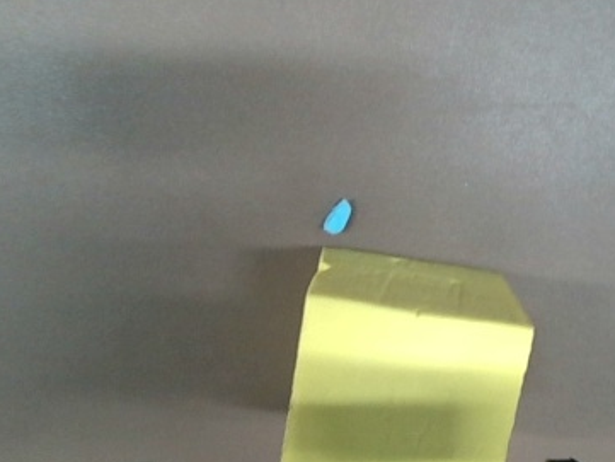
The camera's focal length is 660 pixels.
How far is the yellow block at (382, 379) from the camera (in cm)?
18.3
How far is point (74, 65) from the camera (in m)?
0.221
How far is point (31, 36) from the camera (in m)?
0.219
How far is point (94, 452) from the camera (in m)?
0.246
